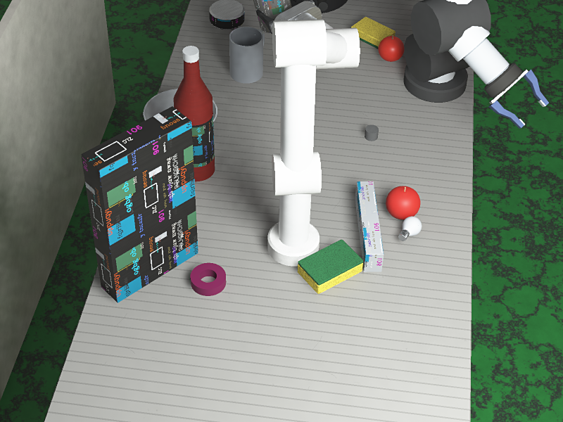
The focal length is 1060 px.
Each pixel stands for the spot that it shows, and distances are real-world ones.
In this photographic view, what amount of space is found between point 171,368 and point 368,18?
1.097 metres

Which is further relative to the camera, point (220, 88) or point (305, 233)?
point (220, 88)

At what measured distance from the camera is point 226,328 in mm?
1904

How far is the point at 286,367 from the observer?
6.051 feet

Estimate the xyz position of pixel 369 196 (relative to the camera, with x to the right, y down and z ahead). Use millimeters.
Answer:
(173, -28, 2079)

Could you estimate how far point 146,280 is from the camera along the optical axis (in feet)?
6.441

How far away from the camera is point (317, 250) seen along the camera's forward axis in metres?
2.025

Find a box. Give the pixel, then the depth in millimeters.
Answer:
(369, 227), 2019 millimeters

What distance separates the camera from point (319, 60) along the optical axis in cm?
172.7

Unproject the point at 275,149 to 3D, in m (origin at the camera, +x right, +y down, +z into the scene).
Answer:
(-0.013, -0.130, 2.247)

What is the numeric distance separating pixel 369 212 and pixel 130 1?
202.2 cm

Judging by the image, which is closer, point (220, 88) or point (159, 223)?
point (159, 223)

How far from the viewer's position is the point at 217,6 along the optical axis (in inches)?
100.63

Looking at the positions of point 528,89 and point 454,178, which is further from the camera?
point 528,89

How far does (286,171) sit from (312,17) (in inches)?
15.11

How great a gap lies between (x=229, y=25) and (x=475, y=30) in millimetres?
693

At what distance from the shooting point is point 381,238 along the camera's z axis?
2.000 metres

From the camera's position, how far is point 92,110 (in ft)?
10.221
